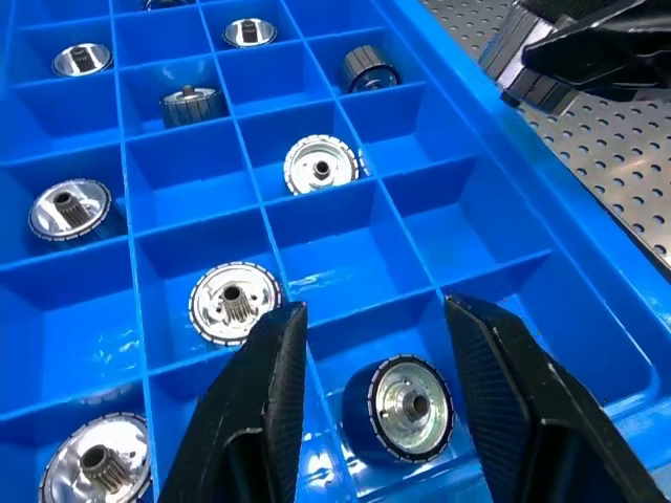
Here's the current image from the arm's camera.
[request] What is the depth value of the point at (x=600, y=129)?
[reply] 29.0 centimeters
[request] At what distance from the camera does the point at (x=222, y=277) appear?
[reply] 16.7 centimeters
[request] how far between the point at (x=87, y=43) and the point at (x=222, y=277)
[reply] 18.5 centimeters
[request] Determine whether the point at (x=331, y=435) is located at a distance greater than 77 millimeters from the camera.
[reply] Yes
